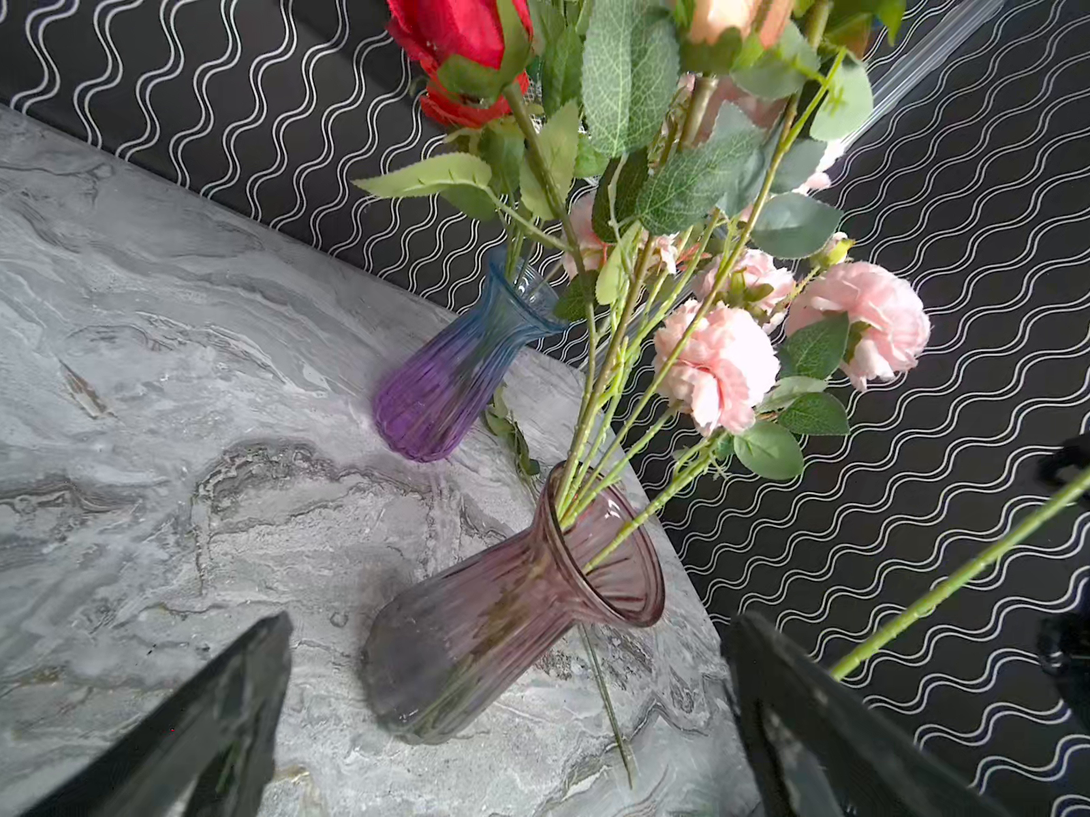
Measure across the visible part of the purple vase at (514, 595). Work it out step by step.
True span ≈ 20.1 cm
Edge pixels: (362, 681), (607, 544)
Span in the image = √((607 − 362)² + (681 − 544)²) = 281 px
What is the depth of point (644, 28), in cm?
14.7
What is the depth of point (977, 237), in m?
0.633
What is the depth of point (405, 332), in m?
0.658
